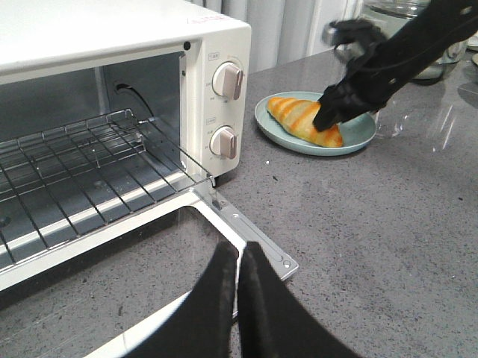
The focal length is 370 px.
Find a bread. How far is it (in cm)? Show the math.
Location: (294, 113)
Endpoints: (299, 137), (313, 100)
Span in pixels = sqrt((313 - 299)^2 + (137 - 100)^2) = 40 px
True span ≈ 6.5 cm
Distance from the camera = focal length * true span / span in pixels = 370 * 6.5 / 40 = 60.1 cm
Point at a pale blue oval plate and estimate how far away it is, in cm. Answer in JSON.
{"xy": [357, 130], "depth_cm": 60.3}
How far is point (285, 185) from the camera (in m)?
0.485
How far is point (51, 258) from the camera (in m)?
0.324
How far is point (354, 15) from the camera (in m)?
0.915
